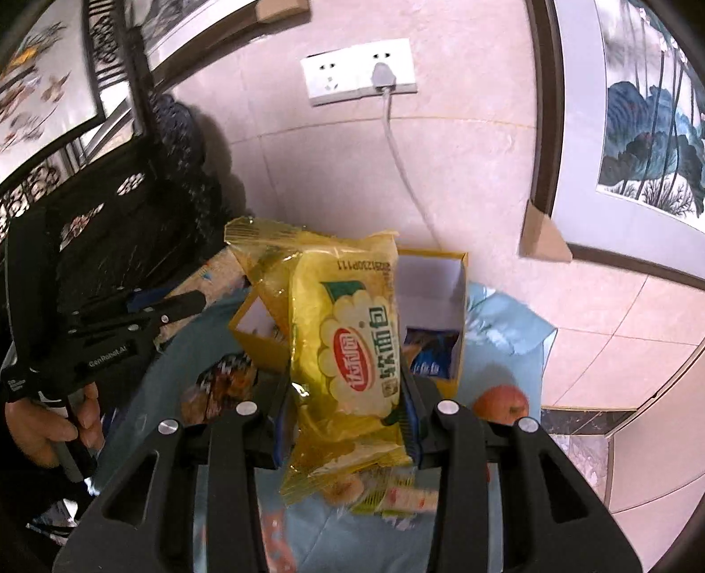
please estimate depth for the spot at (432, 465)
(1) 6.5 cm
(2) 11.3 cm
1
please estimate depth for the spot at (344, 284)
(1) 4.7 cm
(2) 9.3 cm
2
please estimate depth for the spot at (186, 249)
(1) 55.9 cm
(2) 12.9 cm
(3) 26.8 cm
1
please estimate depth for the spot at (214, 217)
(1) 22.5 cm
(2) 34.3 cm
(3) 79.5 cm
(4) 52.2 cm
4
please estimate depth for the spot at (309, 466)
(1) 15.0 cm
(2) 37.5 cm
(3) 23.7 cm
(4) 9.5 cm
4
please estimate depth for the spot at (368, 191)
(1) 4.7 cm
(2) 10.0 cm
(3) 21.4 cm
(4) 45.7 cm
4
